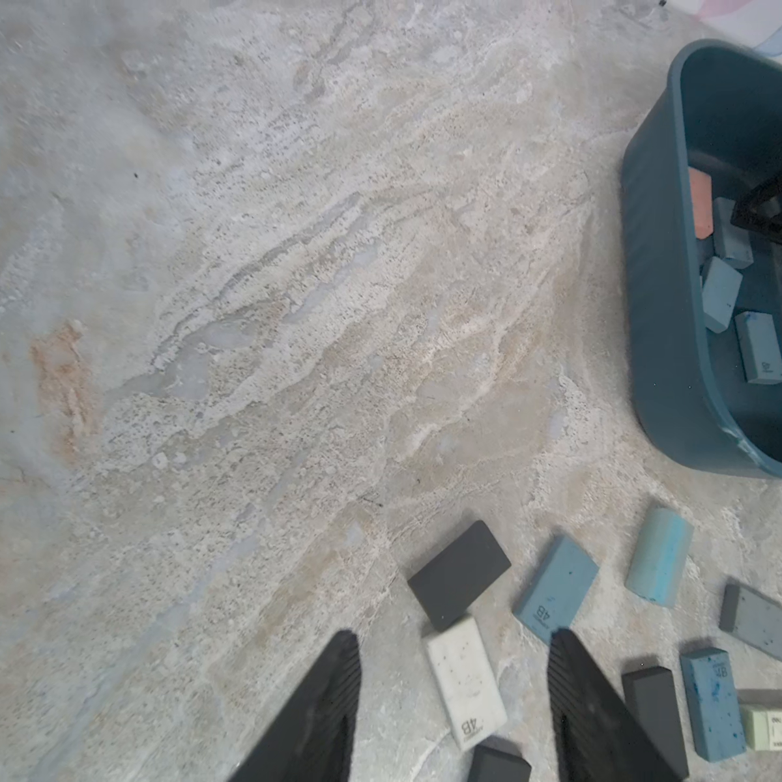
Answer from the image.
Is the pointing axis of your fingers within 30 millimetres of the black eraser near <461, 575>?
No.

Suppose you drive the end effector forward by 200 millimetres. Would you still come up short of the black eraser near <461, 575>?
No.

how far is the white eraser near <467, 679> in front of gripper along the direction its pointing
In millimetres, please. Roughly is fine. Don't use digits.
Fifty-seven millimetres.

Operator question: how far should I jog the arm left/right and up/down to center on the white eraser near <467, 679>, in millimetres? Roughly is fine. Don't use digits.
Right by five millimetres and down by one hundred three millimetres.

